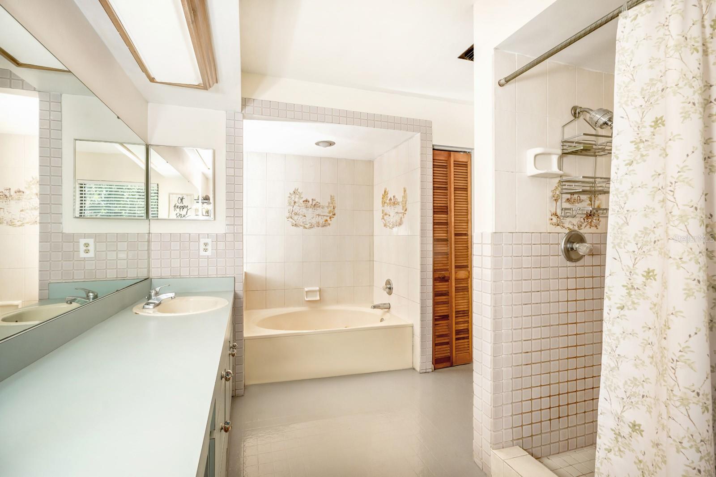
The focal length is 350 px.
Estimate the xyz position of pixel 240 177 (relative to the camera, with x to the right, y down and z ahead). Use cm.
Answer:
(-87, -45, 257)

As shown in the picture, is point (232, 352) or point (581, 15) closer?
point (581, 15)

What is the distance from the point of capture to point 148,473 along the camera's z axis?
54cm

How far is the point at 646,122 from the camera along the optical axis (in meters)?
1.10

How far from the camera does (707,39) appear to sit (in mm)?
1012

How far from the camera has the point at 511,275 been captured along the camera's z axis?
1.74 m

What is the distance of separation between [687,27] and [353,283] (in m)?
3.30

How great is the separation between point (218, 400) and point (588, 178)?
6.52ft

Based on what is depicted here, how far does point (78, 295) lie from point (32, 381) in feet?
1.88

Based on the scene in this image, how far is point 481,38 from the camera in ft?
5.94

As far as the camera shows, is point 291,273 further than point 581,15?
Yes

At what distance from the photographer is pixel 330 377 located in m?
2.93

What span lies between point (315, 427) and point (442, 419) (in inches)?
32.6

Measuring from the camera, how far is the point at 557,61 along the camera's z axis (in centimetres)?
185

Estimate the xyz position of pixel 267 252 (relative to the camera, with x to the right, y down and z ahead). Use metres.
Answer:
(-0.96, 0.15, 3.69)

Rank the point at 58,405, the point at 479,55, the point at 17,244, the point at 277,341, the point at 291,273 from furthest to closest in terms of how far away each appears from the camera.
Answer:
the point at 291,273, the point at 277,341, the point at 479,55, the point at 17,244, the point at 58,405

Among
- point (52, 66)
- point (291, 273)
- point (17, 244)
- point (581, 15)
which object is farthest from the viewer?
point (291, 273)

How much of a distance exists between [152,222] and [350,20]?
1861 mm

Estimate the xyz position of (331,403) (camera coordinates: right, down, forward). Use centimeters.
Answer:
(-19, 117, 247)

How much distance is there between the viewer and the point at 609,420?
3.89 ft

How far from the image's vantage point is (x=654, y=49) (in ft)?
3.62

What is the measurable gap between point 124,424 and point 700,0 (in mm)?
1857

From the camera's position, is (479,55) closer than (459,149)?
Yes
